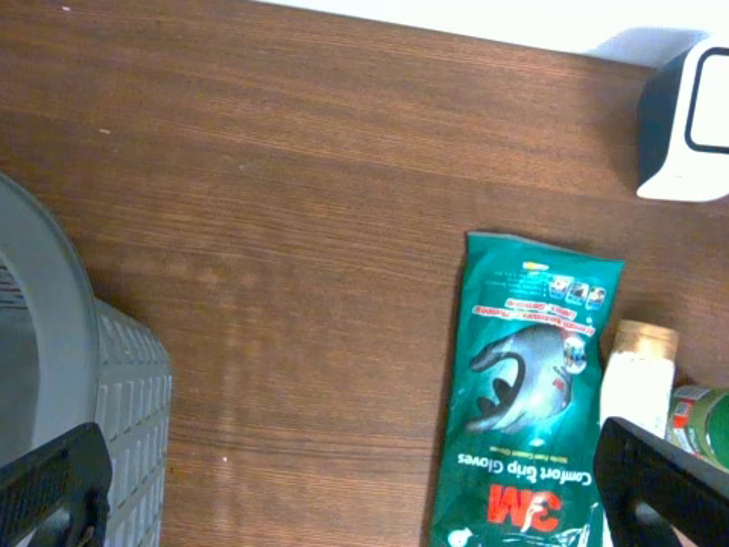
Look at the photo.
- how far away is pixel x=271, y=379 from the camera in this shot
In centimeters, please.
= 42.5
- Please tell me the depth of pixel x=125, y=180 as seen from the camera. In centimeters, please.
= 43.9
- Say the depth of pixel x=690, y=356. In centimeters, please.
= 46.6
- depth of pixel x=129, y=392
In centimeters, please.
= 25.6
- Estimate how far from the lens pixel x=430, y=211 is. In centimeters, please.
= 46.3
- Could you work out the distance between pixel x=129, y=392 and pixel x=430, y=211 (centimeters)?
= 30.3
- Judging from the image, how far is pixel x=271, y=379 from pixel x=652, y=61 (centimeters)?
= 48.7
